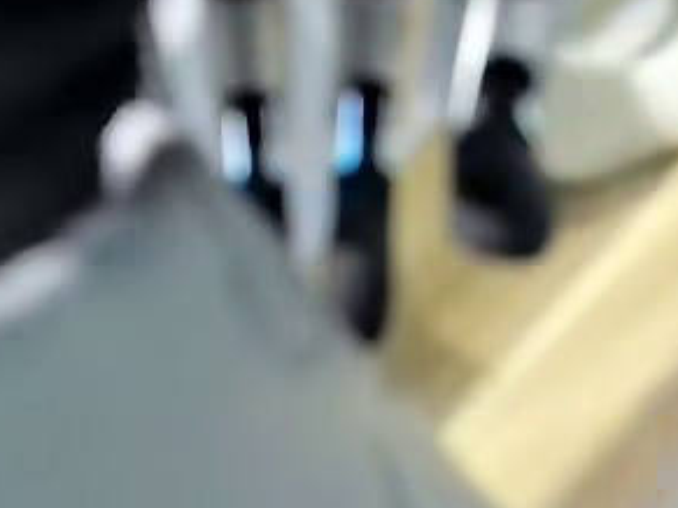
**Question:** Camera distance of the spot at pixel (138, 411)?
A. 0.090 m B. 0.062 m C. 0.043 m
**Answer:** A.

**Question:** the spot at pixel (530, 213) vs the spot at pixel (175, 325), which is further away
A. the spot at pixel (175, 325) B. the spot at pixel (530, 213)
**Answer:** B.

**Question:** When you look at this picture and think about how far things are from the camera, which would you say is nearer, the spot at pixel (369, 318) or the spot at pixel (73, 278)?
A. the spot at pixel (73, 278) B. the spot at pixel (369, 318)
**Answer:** A.

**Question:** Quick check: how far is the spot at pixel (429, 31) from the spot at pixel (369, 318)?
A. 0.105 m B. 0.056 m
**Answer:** B.

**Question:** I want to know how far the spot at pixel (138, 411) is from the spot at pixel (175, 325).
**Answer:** 0.011 m.

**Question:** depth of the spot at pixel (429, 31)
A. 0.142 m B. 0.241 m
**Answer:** A.

